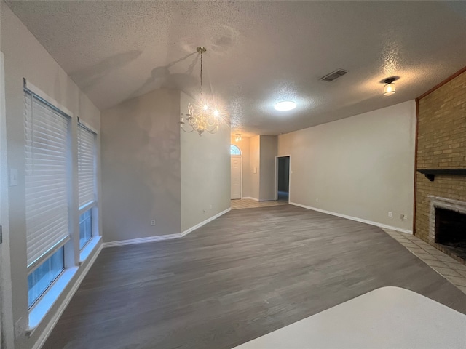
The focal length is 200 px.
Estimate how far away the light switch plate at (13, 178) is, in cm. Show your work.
Opposite edges: (13, 168), (13, 186)
Physical size ≈ 12.0 cm
Size in the image = 186 - 168 = 18 px
Depth = focal length × physical size / size in the image = 200 × 12.0 / 18 = 133.3 cm
